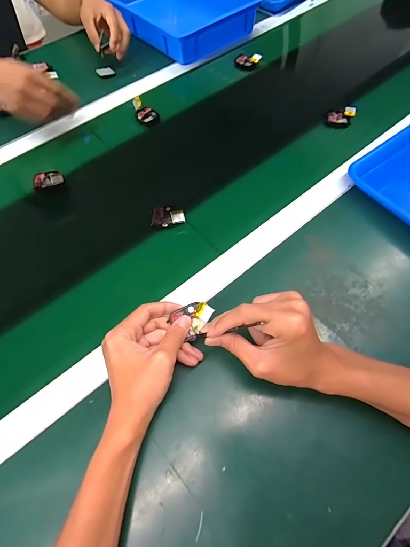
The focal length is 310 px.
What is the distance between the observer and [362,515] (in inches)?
11.83

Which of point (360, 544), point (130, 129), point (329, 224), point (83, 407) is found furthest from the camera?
point (130, 129)

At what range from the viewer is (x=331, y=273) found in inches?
17.16

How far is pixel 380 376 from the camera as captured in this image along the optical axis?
1.011 ft

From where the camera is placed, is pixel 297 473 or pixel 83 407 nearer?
pixel 297 473

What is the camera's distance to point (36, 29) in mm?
1136

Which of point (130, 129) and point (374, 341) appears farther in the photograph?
point (130, 129)

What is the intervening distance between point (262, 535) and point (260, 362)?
0.164 metres

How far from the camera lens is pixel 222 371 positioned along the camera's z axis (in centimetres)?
36.6

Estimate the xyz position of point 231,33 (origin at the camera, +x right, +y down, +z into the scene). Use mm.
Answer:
(59, -534, 697)

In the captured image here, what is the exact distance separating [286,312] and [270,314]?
17 millimetres

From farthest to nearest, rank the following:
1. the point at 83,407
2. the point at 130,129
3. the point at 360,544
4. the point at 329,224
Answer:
the point at 130,129 > the point at 329,224 > the point at 83,407 > the point at 360,544

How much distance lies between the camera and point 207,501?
0.314 meters

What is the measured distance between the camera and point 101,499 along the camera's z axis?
0.271 m

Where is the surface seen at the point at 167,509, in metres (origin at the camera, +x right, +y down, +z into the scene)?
(-0.037, 0.233, 0.309)

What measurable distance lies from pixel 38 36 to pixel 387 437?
155.3 centimetres

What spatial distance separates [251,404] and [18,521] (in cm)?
25.7

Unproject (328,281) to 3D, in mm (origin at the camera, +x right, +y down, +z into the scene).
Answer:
(169, 11, 428)

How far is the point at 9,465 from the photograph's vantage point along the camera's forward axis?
0.330 meters

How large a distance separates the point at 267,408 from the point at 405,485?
0.146 metres

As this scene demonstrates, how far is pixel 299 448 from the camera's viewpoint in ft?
1.094

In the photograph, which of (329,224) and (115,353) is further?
(329,224)

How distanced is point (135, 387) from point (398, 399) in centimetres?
25.5
